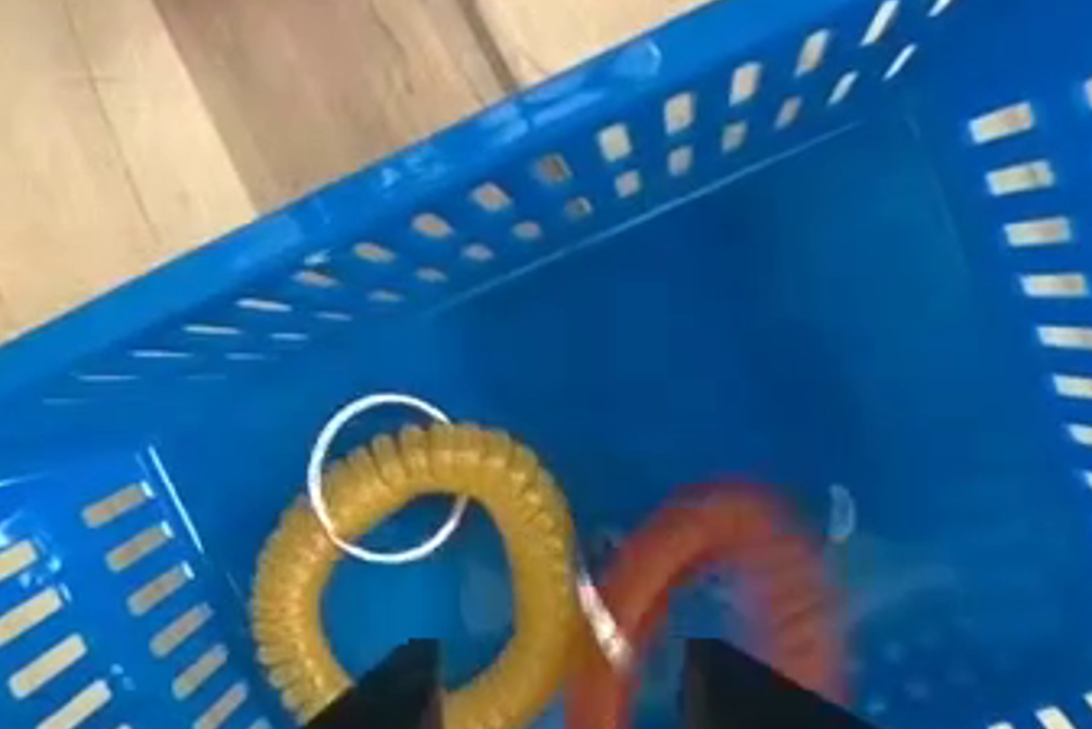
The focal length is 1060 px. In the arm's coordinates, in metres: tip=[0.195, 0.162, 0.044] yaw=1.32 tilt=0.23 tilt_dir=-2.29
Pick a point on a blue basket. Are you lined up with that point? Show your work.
Blue basket: at (908, 247)
Going straight down, the gripper lands at: (617, 548)
Offset right in the image ~ 0.038 m
Offset up in the image ~ 0.042 m
Image right, in the arm's axes = (cos(yaw), sin(yaw)) = (cos(1.32), sin(1.32)) = (0.248, 0.969)
Image up, in the arm's axes = (-sin(yaw), cos(yaw)) = (-0.969, 0.248)
Move = offset right * image right + offset up * image up = 0.038 * (0.248, 0.969) + 0.042 * (-0.969, 0.248) = (-0.031, 0.047) m
New position = tip + move = (0.195, 0.162) + (-0.031, 0.047) = (0.164, 0.209) m
Length of the move = sqrt((-0.031)**2 + 0.047**2) = 0.056 m
Lined up (within 0.02 m)? 0.056 >= 0.02, so no
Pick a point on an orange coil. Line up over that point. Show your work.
Orange coil: at (724, 529)
Going straight down, the gripper lands at: (617, 548)
Offset right in the image ~ 0.015 m
Offset up in the image ~ 0.003 m
Image right, in the arm's axes = (cos(yaw), sin(yaw)) = (cos(1.32), sin(1.32)) = (0.248, 0.969)
Image up, in the arm's axes = (-sin(yaw), cos(yaw)) = (-0.969, 0.248)
Move = offset right * image right + offset up * image up = 0.015 * (0.248, 0.969) + 0.003 * (-0.969, 0.248) = (0.001, 0.015) m
New position = tip + move = (0.195, 0.162) + (0.001, 0.015) = (0.196, 0.177) m
Length of the move = sqrt(0.001**2 + 0.015**2) = 0.015 m
Lined up to begin with (within 0.02 m)? 0.015 < 0.02, so yes
